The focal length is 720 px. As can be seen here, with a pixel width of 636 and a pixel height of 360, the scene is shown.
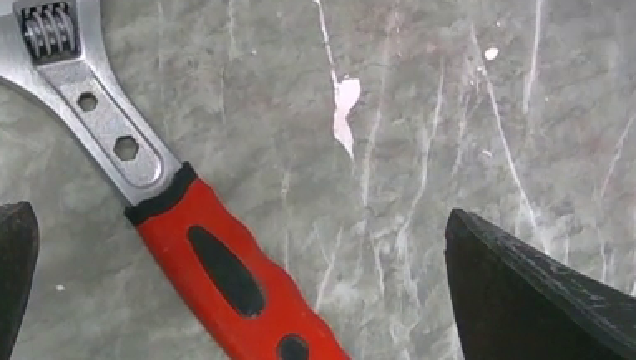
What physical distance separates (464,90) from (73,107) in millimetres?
175

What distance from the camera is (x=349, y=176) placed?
30.0 centimetres

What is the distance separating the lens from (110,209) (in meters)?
0.255

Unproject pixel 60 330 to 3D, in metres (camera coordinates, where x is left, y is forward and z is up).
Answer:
(0.090, 0.246, -0.052)

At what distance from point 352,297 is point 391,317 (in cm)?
2.0

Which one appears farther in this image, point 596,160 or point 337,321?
point 596,160

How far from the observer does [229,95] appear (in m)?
0.277

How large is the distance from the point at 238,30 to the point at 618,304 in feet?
0.681

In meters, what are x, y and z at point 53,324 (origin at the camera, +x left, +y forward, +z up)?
(0.092, 0.245, -0.050)

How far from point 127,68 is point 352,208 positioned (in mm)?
108

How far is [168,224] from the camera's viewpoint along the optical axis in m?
0.250

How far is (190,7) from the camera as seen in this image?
0.887ft

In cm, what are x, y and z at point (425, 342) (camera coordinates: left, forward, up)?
(-4.5, 31.5, -6.9)

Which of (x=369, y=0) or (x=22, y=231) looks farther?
(x=369, y=0)

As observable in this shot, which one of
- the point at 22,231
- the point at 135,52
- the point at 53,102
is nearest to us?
the point at 22,231

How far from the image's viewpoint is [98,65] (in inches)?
9.58

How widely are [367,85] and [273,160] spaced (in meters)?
0.055

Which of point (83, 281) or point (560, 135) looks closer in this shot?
point (83, 281)

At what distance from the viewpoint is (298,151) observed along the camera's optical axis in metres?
0.290

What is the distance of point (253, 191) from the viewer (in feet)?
0.919

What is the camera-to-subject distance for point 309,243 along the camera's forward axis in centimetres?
29.1

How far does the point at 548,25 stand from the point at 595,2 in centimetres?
3.6

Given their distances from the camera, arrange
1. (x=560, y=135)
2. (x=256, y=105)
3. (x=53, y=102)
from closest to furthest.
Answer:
1. (x=53, y=102)
2. (x=256, y=105)
3. (x=560, y=135)
